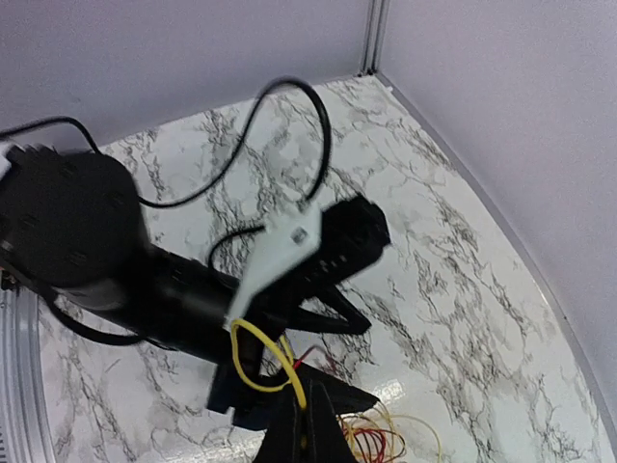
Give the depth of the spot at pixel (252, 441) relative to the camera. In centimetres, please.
30.7 centimeters
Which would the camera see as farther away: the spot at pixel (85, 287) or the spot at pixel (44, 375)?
the spot at pixel (44, 375)
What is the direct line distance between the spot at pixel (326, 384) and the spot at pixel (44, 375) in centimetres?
40.5 centimeters
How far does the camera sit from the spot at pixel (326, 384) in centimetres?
17.0 centimeters
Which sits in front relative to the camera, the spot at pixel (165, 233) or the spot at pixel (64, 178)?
the spot at pixel (64, 178)
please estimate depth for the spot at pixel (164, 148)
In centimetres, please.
53.9 centimeters
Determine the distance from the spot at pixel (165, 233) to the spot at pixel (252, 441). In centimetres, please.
29.6 centimeters
